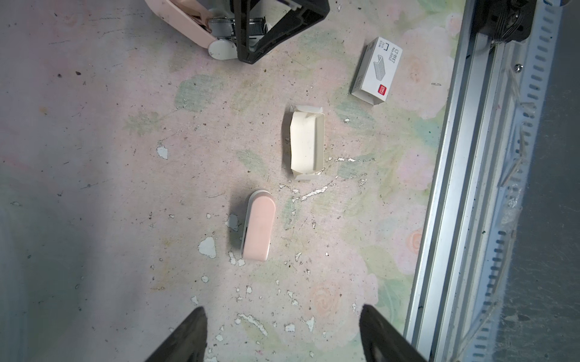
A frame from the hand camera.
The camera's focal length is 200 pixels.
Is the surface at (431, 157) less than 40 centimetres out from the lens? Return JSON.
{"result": true}
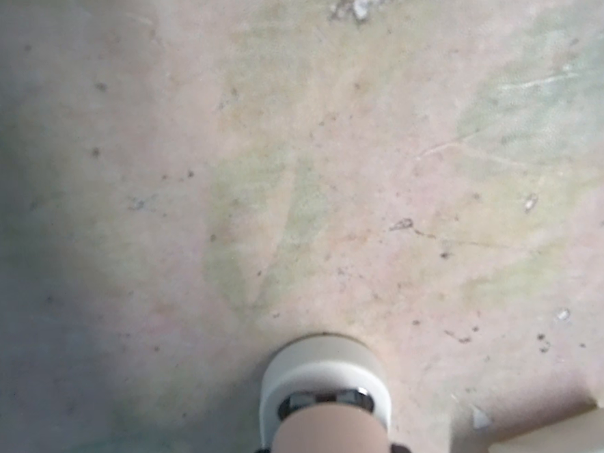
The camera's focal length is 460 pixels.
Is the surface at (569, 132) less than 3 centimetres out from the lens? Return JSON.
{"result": false}
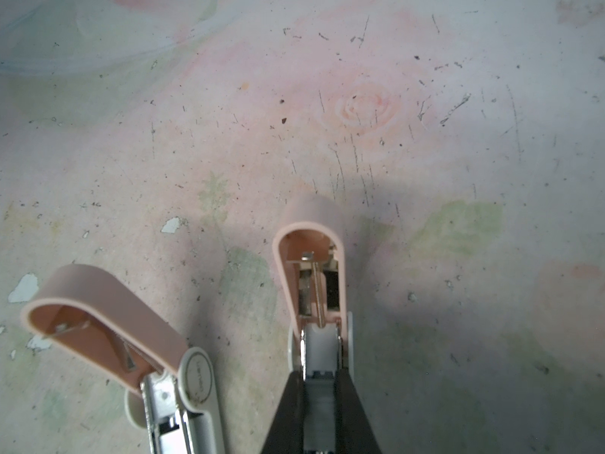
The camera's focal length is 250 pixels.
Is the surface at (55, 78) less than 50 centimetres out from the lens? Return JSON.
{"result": true}
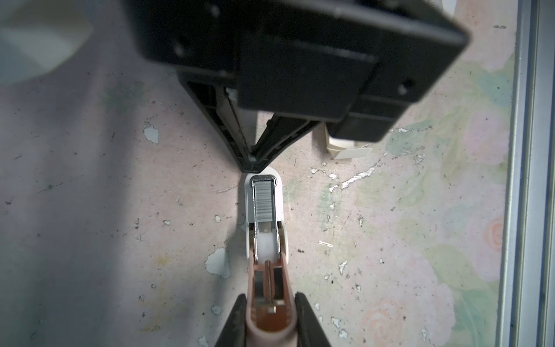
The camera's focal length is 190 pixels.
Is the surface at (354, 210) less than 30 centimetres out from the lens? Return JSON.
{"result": true}
